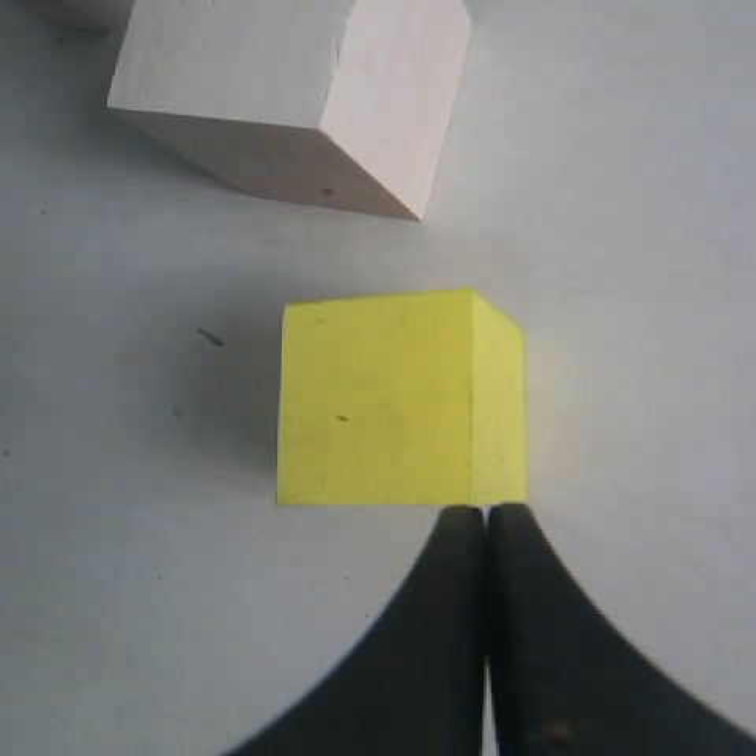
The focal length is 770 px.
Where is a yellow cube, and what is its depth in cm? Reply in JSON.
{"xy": [403, 392], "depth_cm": 21.8}
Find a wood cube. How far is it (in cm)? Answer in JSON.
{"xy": [306, 101], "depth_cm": 22.0}
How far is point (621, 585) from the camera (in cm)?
25.0
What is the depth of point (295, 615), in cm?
28.3
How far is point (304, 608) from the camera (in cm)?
28.2
